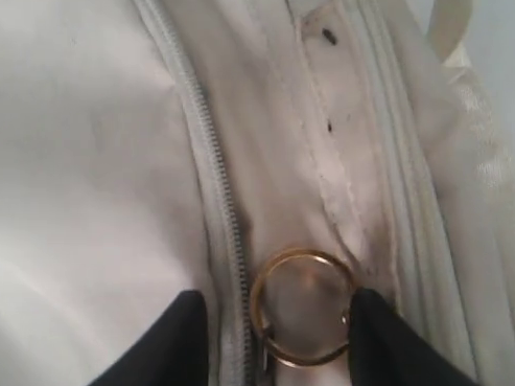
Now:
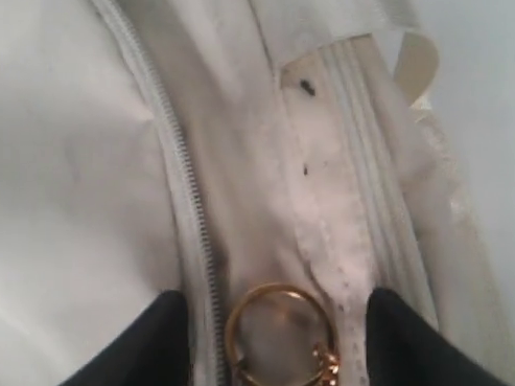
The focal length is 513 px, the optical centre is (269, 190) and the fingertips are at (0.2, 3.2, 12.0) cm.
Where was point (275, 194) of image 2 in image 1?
[297, 153]
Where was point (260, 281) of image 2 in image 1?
[286, 245]
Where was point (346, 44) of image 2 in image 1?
out of view
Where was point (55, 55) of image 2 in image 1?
[76, 23]
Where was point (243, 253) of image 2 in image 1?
[269, 215]
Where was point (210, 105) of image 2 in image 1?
[232, 63]
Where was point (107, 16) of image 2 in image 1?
out of view
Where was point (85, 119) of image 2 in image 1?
[107, 85]
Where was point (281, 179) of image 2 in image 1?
[304, 137]
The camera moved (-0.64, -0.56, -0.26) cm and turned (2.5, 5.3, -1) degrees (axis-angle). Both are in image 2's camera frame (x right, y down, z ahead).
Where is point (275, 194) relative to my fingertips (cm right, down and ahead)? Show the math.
Match in image 1: (297, 153)
Lens distortion: small
Without the rotation = (297, 153) rotated by (-2.5, -5.3, 1) degrees = (250, 176)
Shift in x = 250 − 275 = -25 px
Pixels from centre = 250 − 269 = -19 px
Depth = (focal length × move right − pixels from centre × move ahead) / shift = (513 × (-0.64) − (-19) × (-0.26)) / (-25) = (-328.32 − 4.94) / (-25) = -333.26 / (-25) = 13.3 cm
Right of the camera = (x − centre x) × depth / focal length = (275 − 269) × 13.3 / 513 = 0.2 cm
Down from the camera = (y − centre y) × depth / focal length = (194 − 190) × 13.3 / 513 = 0.1 cm
Offset = (right, down, depth) − fingertips = (0.2, 0.1, 13.3) − (0.2, 3.2, 12.0) = (0.0, -3.1, 1.3) cm
Would the fingertips close on that exact spot? no
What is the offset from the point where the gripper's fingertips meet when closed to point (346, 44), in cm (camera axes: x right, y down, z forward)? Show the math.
Match in image 1: out of view, so can't triangulate
Depth ≈ 13.2 cm
Right of the camera = (x − centre x) × depth / focal length = (346 − 269) × 13.2 / 513 = 2.0 cm
Down from the camera = (y − centre y) × depth / focal length = (44 − 190) × 13.2 / 513 = -3.8 cm
Offset = (right, down, depth) − fingertips = (2.0, -3.8, 13.2) − (0.2, 3.2, 12.0) = (1.8, -7.0, 1.2) cm
Would the fingertips close on that exact spot? no
